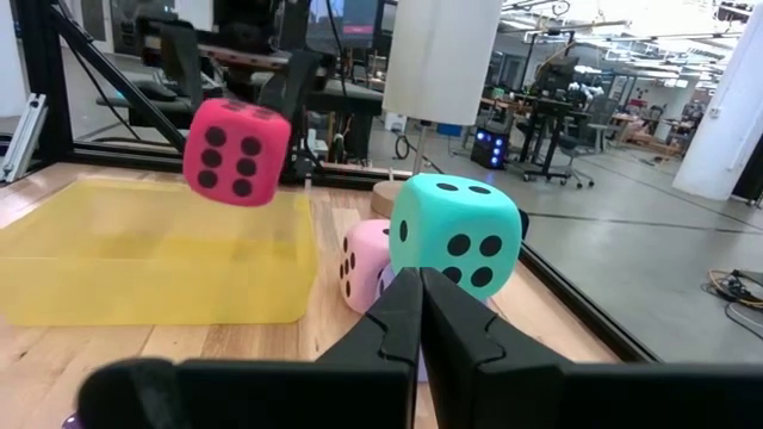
**Question:** In gripper-forward terms, how far away is the pink die near column 236, row 142 from the tips? Round it. Tell me briefly.
**Answer:** Roughly 23 centimeters ahead of the tips.

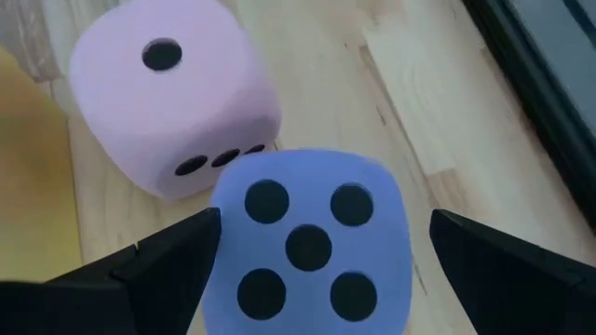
**Question:** In gripper-forward terms, how far away is the pink die near column 174, row 94 from the tips? Round it. Tell me briefly.
**Answer:** Roughly 3 centimeters ahead of the tips.

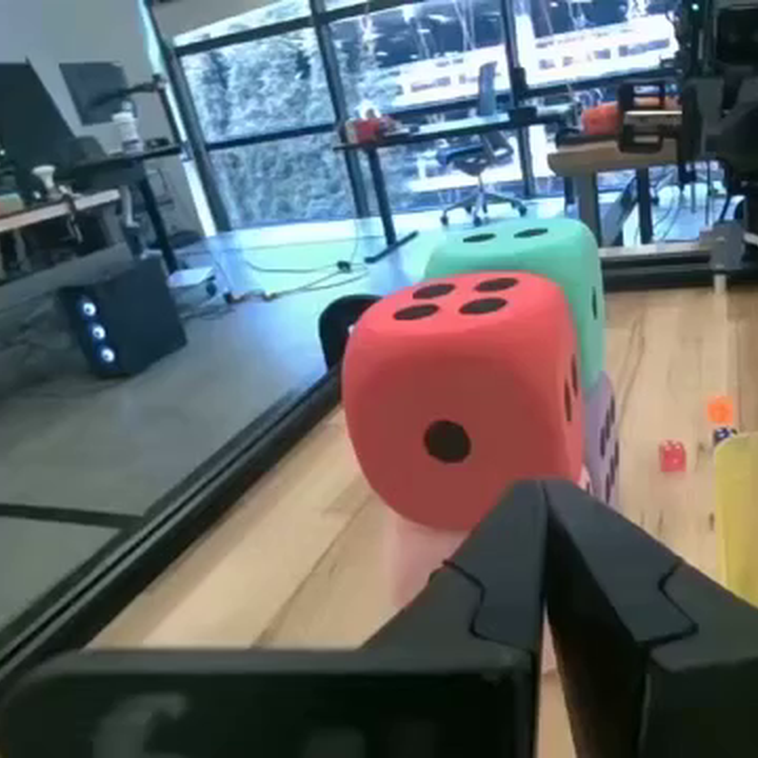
**Question:** In gripper-forward terms, how far away is the purple die near column 603, row 422 from the tips? Round it. Tell me briefly.
**Answer:** Roughly 23 centimeters ahead of the tips.

